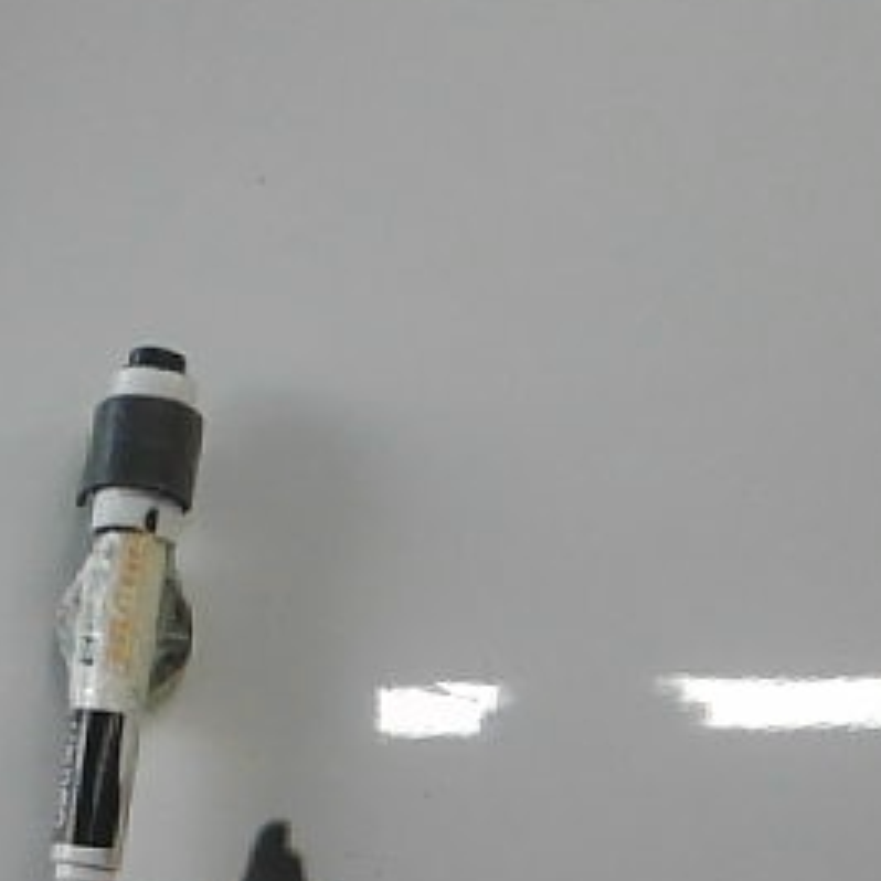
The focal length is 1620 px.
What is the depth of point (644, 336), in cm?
38.0
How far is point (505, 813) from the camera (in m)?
0.364
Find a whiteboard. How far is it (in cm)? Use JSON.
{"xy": [836, 322], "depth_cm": 37.9}
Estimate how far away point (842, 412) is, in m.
0.376
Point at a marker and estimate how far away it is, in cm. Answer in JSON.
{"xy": [110, 670], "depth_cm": 34.0}
